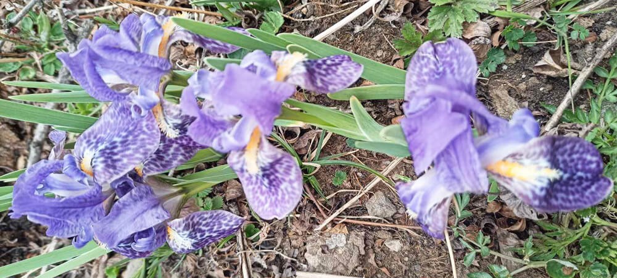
**Give me the width of the upright iris standard petal located at (x=431, y=108), please. I need it in centimeters. Format: JSON**
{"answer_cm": 1.9}

**I'm curious how long the purple iris flower located at (x=485, y=153) is. I need it in centimeters. Format: JSON**
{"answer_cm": 6.2}

**What distance is the purple iris flower located at (x=485, y=153) from the camera at in centimeters? Format: JSON**
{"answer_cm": 15.1}

**Check which of the narrow green leaf blade located at (x=369, y=64) and the upright iris standard petal located at (x=431, y=108) is farther from the camera. Format: JSON**
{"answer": "narrow green leaf blade"}

